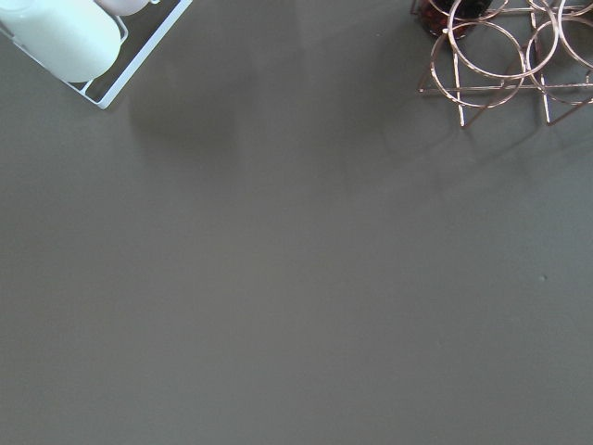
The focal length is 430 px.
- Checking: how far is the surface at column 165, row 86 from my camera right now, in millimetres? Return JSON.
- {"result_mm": 472}
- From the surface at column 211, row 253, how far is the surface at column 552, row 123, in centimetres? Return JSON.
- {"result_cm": 37.8}
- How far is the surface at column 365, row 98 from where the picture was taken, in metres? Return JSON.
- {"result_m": 0.459}
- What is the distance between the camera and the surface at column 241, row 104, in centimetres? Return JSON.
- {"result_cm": 46.5}
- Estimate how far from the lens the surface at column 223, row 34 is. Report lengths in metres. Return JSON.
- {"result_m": 0.476}
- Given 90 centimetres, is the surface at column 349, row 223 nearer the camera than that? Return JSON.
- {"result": true}
